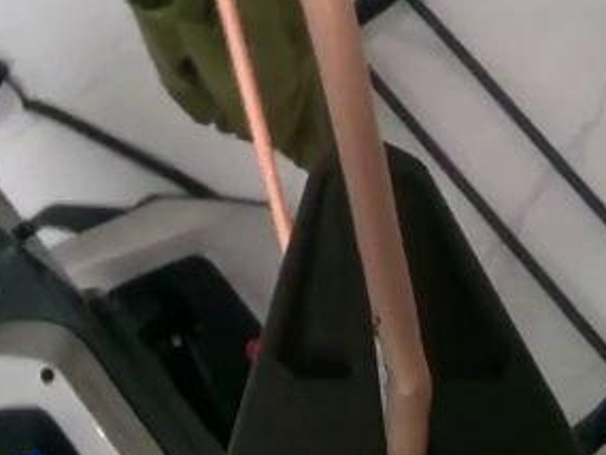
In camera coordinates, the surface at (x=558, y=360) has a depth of 102.5 cm.
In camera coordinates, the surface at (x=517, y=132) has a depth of 108.8 cm.
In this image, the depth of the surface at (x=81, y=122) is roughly 109.4 cm.
